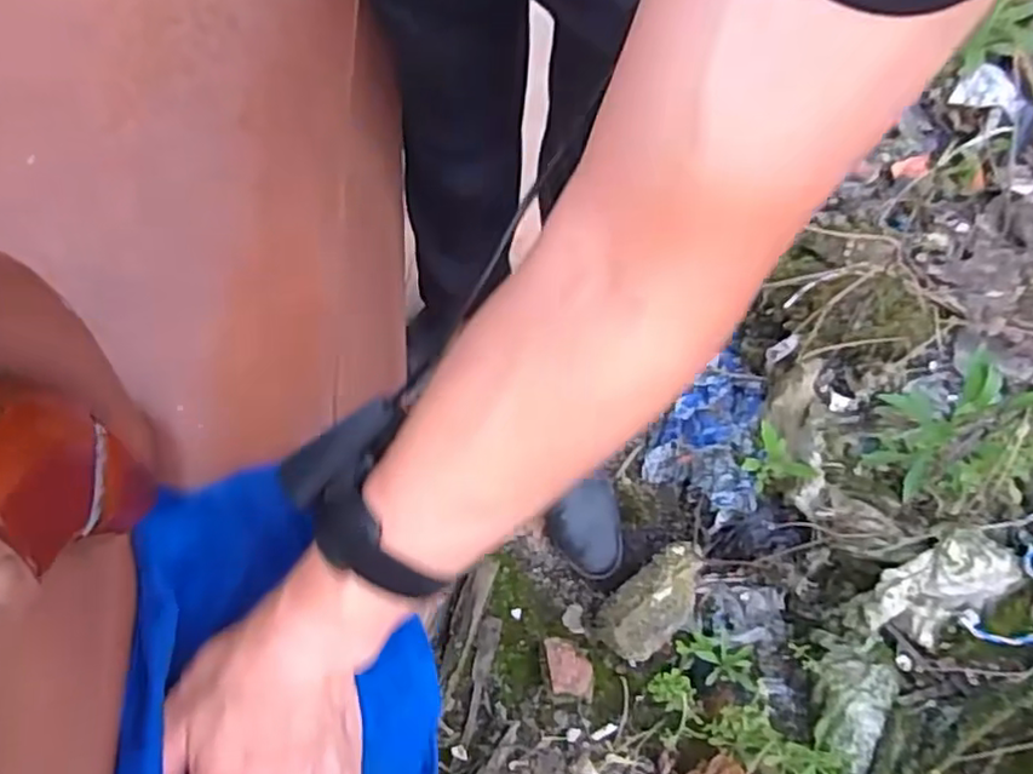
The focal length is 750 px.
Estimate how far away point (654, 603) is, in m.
0.882
